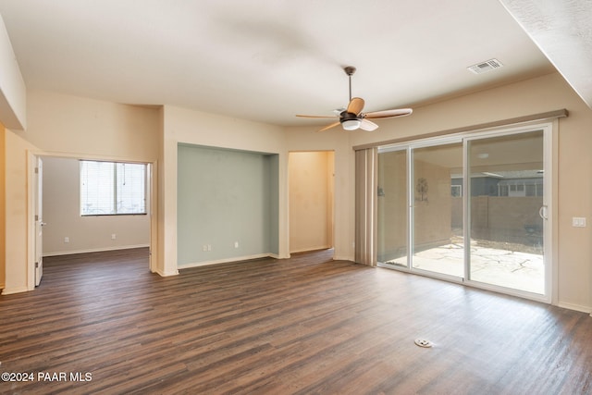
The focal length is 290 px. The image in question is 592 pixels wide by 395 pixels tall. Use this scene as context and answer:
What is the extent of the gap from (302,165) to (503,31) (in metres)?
4.98

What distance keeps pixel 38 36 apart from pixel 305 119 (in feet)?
13.1

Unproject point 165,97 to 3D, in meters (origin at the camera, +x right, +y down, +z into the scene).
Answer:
(-2.04, -1.56, 4.48)

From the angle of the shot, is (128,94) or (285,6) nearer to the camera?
(285,6)

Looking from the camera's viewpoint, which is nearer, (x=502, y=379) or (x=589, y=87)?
(x=502, y=379)

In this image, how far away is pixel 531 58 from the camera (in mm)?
3152

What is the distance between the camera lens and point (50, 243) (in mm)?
6523

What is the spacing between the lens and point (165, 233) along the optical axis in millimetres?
4871

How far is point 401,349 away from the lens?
2529mm

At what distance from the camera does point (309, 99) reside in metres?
4.57

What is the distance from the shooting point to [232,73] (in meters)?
3.59

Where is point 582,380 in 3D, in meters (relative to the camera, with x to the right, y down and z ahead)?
(2.10, 1.34, 2.10)

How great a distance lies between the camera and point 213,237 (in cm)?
580

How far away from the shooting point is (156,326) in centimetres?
299

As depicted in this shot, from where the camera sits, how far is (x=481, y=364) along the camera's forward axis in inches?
90.5

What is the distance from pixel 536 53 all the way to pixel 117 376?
490cm

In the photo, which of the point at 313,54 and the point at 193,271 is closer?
the point at 313,54

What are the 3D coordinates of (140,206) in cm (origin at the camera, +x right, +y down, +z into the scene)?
(-434, 26, 799)

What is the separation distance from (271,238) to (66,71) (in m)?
4.53

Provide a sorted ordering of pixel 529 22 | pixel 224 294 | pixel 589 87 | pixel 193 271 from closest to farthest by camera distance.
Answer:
pixel 529 22 → pixel 589 87 → pixel 224 294 → pixel 193 271

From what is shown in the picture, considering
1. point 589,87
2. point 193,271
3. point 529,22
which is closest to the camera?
point 529,22

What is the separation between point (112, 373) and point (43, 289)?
302 cm

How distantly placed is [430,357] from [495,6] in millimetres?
2902
